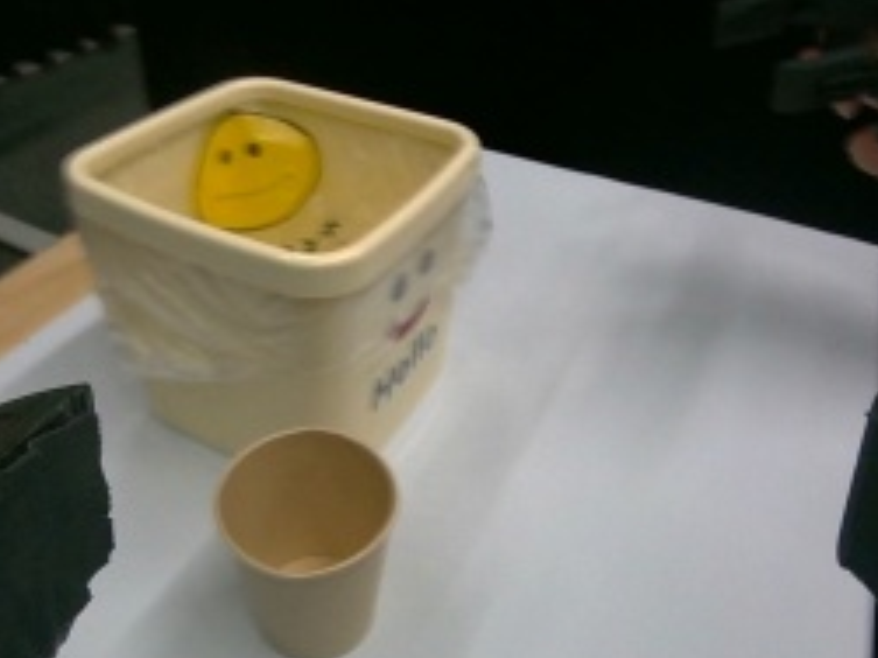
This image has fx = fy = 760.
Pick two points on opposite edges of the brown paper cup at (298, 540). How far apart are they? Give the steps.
Real size ≈ 9.3 cm
Edges: (274, 647), (323, 431)
Size in pixels = √((323 - 274)² + (647 - 431)²) = 221 px
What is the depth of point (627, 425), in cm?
44.8
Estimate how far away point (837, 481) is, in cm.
42.1
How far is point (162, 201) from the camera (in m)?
0.41
